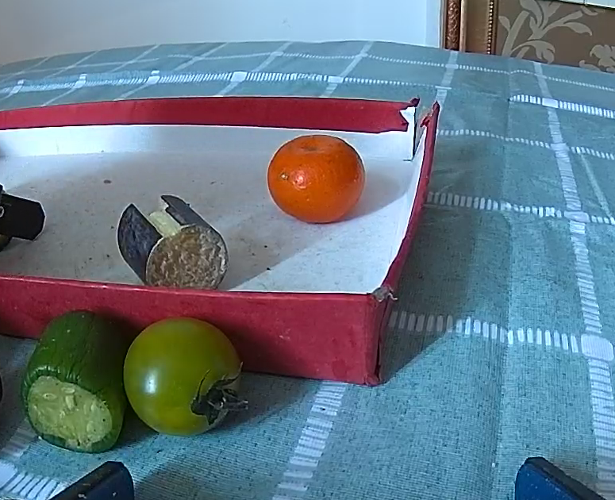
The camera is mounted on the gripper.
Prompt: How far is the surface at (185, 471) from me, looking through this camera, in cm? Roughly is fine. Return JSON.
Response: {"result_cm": 15}

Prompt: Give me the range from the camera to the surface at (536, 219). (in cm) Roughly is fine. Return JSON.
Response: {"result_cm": 27}

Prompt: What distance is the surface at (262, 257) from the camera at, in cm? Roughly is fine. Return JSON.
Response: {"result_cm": 25}

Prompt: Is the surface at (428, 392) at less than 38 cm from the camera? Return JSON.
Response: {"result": true}

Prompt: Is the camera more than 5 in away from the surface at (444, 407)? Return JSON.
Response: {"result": true}

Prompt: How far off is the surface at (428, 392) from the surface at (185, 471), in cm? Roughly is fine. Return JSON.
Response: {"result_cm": 8}

